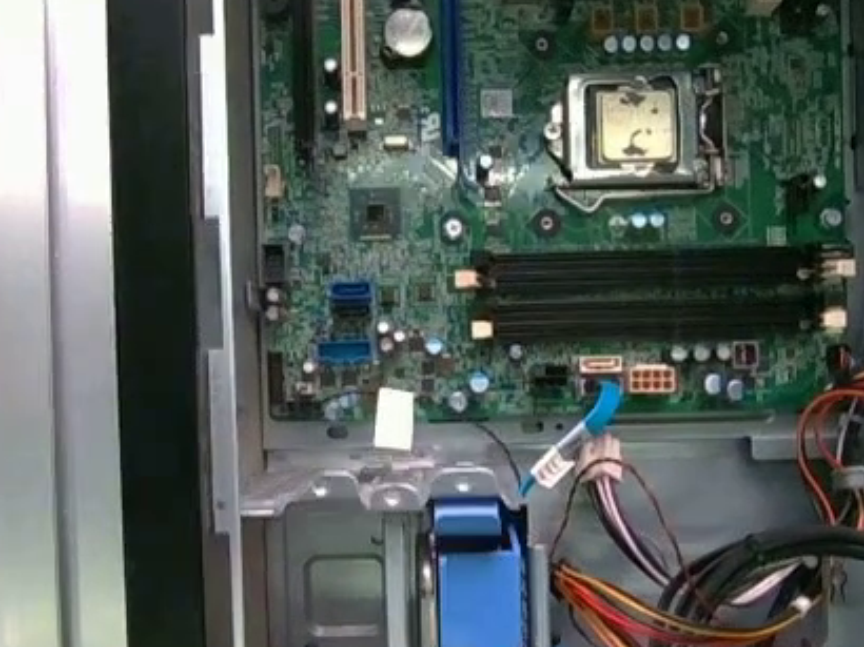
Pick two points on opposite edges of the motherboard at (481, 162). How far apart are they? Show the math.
Physical span ≈ 24.9 cm
Opposite edges: (260, 162), (843, 162)
Apparent span = 843 - 260 = 583 px
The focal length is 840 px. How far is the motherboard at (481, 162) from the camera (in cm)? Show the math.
Distance from the camera = focal length * physical span / apparent span = 840 * 24.9 / 583 = 35.9 cm
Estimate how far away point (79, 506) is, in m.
0.38
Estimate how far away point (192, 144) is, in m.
0.20
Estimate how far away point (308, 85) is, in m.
0.35
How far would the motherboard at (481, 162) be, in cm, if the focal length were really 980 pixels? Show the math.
Distance from the camera = focal length * physical span / apparent span = 980 * 24.9 / 583 = 41.9 cm
